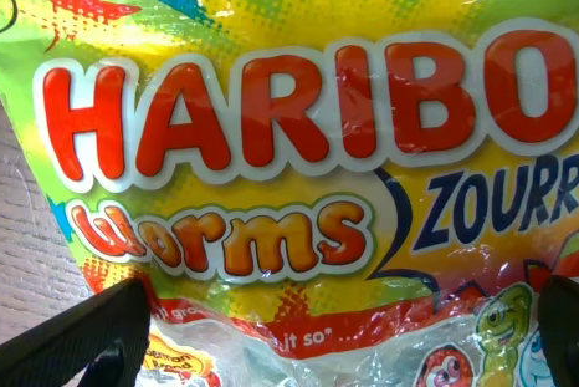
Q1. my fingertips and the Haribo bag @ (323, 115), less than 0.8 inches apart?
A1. No.

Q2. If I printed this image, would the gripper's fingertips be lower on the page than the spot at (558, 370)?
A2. No.

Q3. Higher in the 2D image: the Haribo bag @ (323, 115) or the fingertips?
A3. The Haribo bag @ (323, 115).

